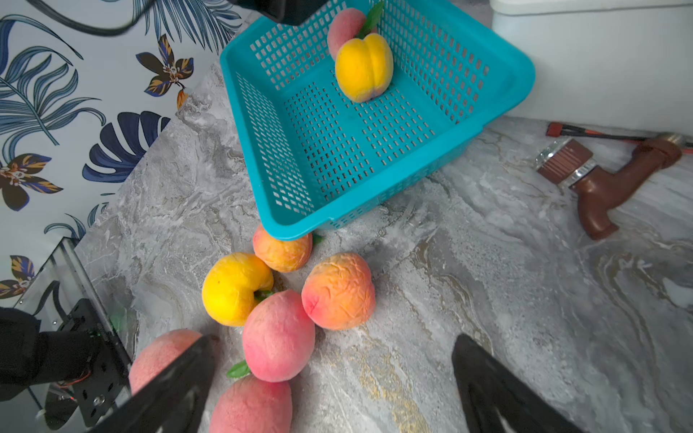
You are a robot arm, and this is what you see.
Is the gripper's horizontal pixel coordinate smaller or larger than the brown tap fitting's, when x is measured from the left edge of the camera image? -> smaller
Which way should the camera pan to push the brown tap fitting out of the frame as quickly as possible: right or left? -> left
